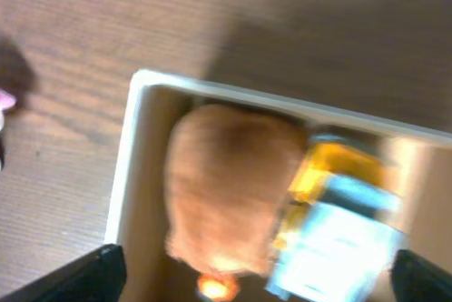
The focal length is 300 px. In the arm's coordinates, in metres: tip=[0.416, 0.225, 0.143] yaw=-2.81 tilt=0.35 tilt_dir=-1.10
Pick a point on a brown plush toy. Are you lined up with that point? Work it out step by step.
Brown plush toy: pixel (230, 196)
Spot straight below the gripper: (261, 214)
Error right in the image ≈ -0.016 m
Error up in the image ≈ 0.012 m
Image right, in the arm's axes = (cos(yaw), sin(yaw)) = (cos(-2.81), sin(-2.81)) = (-0.946, -0.326)
Image up, in the arm's axes = (-sin(yaw), cos(yaw)) = (0.326, -0.946)
Move = error right × image right + error up × image up = -0.016 × (-0.946, -0.326) + 0.012 × (0.326, -0.946) = (0.019, -0.006) m
Goal = tip + move = (0.416, 0.225) + (0.019, -0.006) = (0.435, 0.219) m
Length of the move = √(0.019² + (-0.006)²) = 0.01992 m
Lined up (within 0.02 m)? 0.01992 < 0.02, so yes
